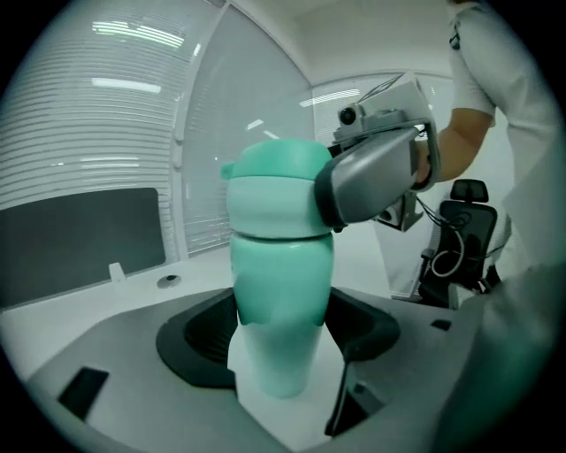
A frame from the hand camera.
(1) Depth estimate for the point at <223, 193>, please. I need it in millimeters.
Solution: 552 mm
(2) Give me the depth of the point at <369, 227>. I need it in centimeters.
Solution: 94.4 cm
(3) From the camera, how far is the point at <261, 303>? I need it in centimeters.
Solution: 6.0 cm
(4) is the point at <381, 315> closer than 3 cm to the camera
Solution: No
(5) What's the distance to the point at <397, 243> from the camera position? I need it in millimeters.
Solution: 1127 mm
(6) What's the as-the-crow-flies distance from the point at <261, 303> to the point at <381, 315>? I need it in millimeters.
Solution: 54 mm
